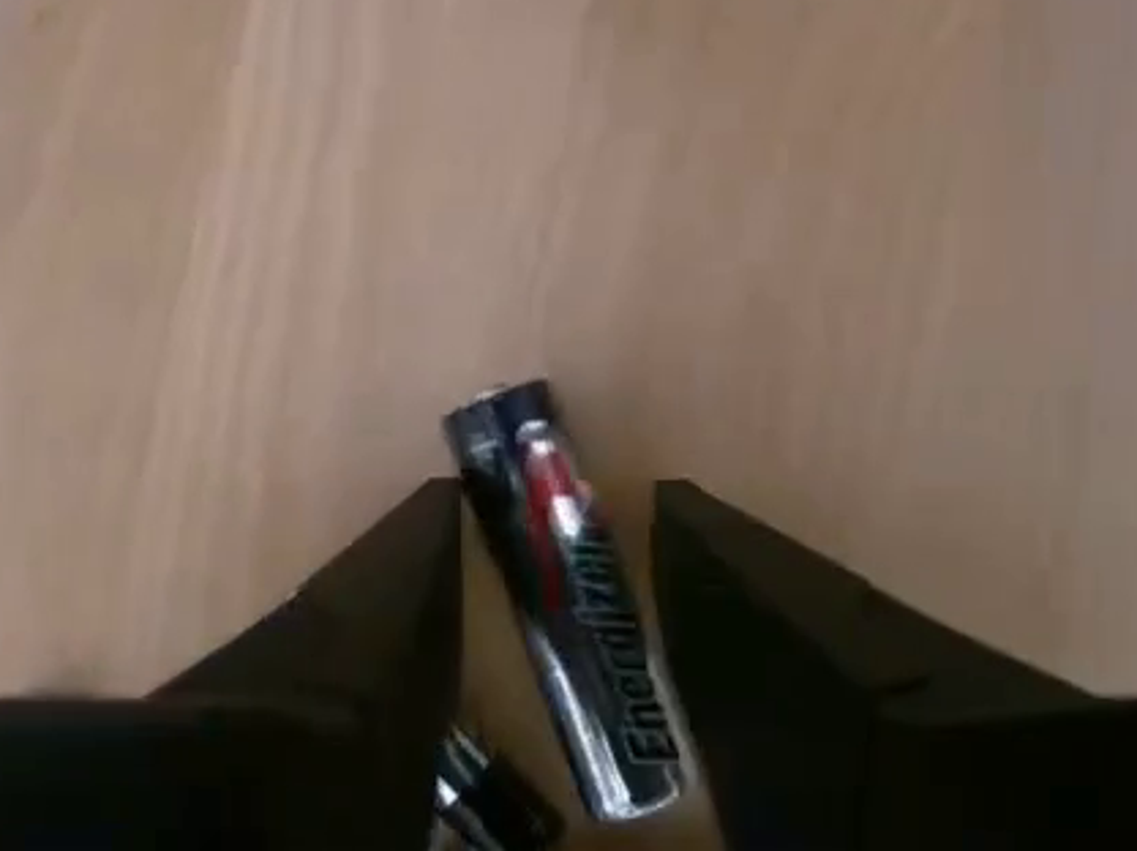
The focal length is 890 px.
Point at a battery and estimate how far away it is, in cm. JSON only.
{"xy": [546, 533], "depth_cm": 10.0}
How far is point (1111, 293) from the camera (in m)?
0.101
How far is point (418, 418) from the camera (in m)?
0.111
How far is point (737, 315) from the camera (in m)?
0.106
